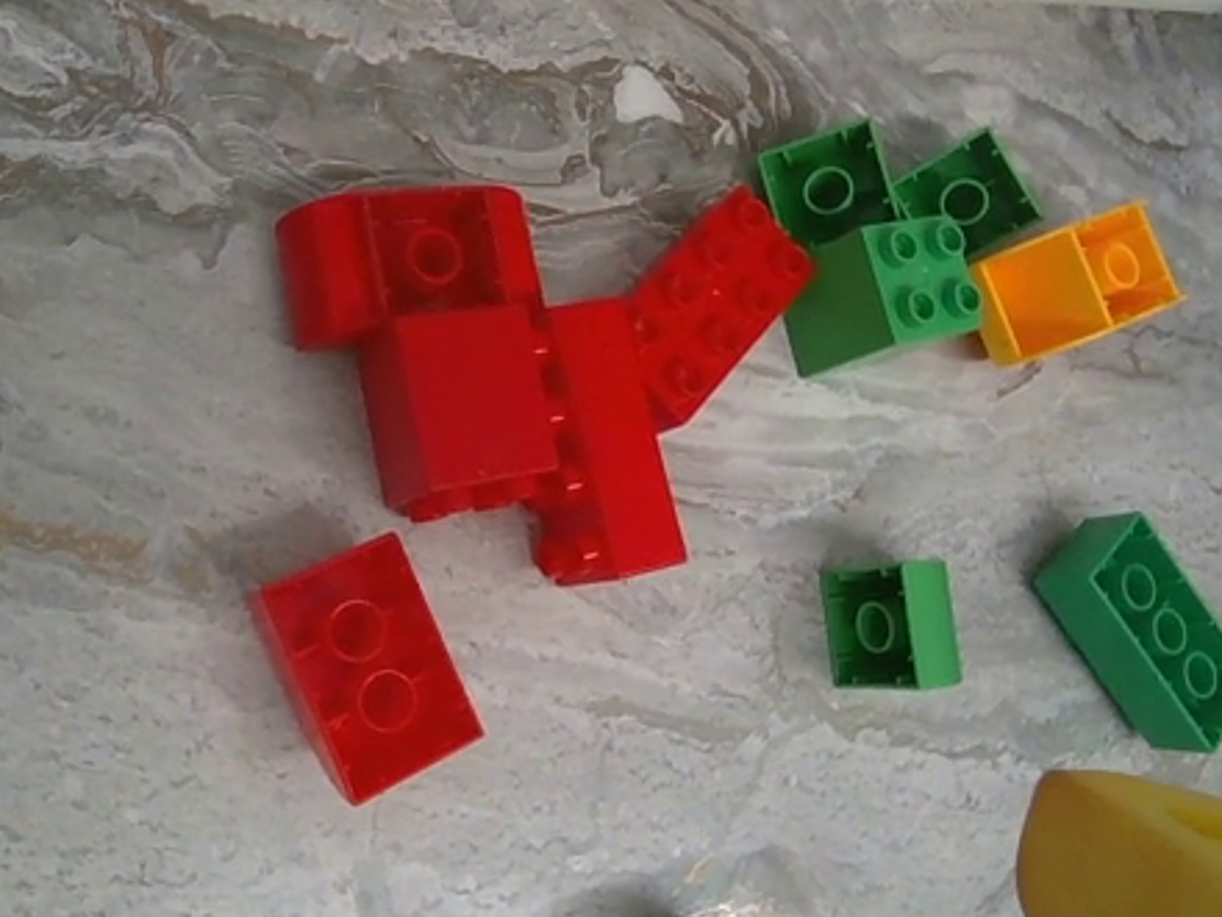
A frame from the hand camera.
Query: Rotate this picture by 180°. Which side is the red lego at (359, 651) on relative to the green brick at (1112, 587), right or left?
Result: Right.
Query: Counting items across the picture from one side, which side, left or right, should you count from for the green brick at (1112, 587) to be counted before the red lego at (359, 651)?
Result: Right.
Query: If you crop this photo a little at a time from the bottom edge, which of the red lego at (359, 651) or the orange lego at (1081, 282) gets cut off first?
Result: The red lego.
